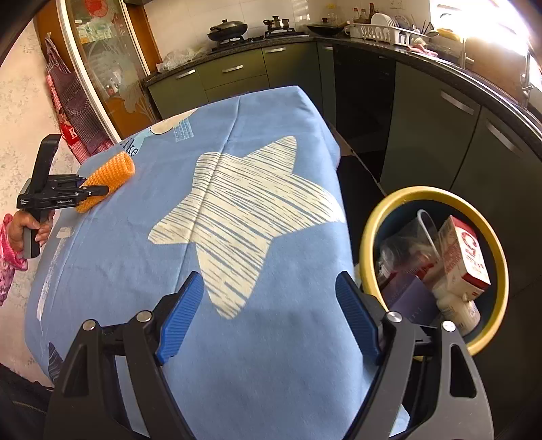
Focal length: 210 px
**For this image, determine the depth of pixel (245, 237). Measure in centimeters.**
It's 18.4 cm away.

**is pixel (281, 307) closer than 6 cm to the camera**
No

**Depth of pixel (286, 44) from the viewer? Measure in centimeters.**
Somewhere near 103.2 cm.

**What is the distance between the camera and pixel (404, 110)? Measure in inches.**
Maybe 22.7 in.

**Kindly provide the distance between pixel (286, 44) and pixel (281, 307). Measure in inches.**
Just about 61.5 in.

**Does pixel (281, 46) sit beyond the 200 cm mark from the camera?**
No

